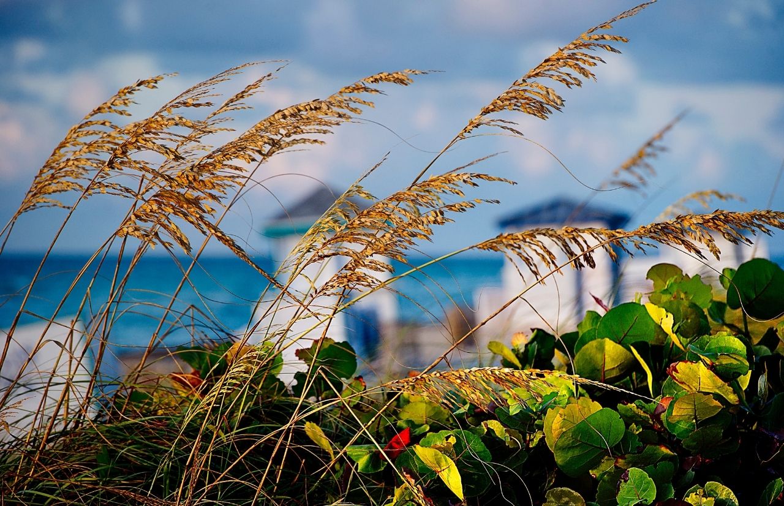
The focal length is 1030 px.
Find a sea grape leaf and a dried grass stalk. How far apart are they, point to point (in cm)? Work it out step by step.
Sea grape leaf: at (588, 441), depth: about 159.4 cm
Dried grass stalk: at (485, 386), depth: about 158.6 cm
Difference in the image plane: about 18.2 cm
Depth difference = 159.4 - 158.6 = 0.8 cm
Straight-line distance = sqrt(difference in the image plane^2 + depth difference^2) = sqrt(18.2^2 + 0.8^2) = 18.2 cm
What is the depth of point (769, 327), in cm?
183.1
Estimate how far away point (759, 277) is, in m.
1.802
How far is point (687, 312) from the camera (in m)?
1.799
